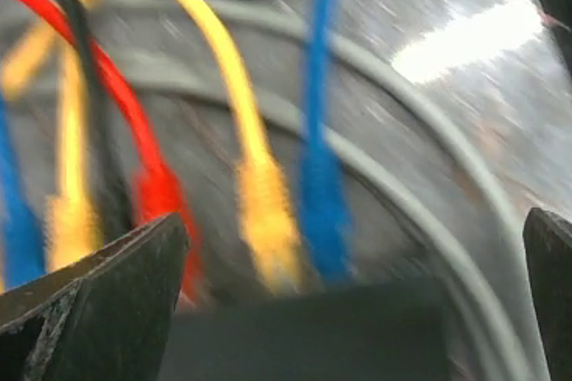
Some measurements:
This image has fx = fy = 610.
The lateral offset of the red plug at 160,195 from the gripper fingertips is 0.060 meters left.
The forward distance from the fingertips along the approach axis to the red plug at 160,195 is 0.028 meters.
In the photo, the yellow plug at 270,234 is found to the left of the gripper.
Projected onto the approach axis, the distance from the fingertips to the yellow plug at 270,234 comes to 0.011 meters.
